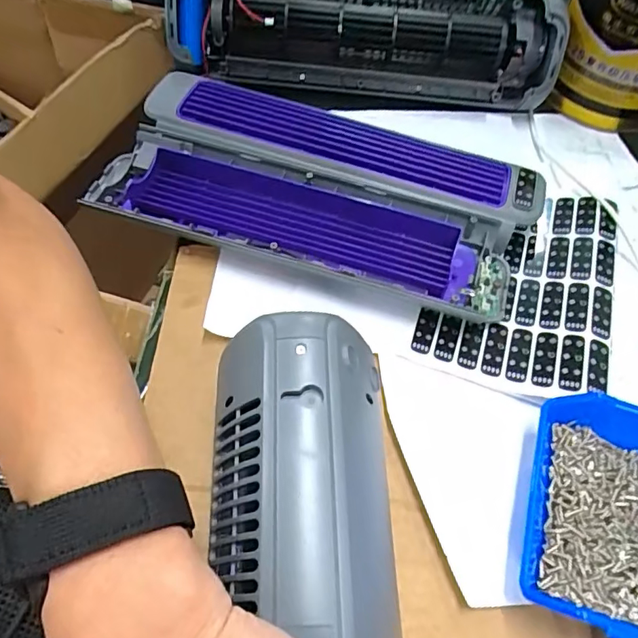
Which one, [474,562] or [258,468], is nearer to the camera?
[258,468]

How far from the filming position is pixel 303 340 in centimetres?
23.8

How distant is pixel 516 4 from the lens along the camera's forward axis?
1.346 ft

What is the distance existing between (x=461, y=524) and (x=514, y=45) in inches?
14.67

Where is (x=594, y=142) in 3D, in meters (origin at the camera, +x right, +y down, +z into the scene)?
(0.235, -0.151, 0.444)

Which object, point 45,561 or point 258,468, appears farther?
point 258,468

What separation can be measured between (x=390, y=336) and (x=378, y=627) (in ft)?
0.543

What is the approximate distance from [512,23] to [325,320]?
33.1 centimetres

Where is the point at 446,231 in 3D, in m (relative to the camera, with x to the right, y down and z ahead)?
(0.085, -0.059, 0.347)

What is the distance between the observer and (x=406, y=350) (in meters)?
0.324

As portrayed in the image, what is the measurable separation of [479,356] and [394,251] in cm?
8.7

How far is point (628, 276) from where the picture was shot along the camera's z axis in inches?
14.20

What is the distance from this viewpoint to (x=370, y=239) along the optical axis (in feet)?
1.149

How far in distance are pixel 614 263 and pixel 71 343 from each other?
0.335 meters

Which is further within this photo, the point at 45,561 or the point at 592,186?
the point at 592,186

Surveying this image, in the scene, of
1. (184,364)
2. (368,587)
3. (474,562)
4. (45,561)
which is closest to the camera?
(45,561)

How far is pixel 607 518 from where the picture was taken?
0.278 metres

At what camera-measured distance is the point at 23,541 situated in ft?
0.530

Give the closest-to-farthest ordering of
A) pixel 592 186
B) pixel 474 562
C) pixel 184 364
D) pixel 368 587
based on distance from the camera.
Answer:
pixel 368 587 → pixel 474 562 → pixel 184 364 → pixel 592 186

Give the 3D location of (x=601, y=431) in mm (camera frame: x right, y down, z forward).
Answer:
(159, 63, 294)

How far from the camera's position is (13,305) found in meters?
0.211

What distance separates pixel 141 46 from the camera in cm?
68.8

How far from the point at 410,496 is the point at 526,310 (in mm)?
144
